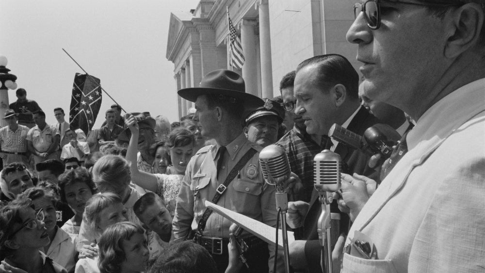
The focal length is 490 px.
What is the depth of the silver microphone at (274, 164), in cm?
191.5
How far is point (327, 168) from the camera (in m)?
1.575
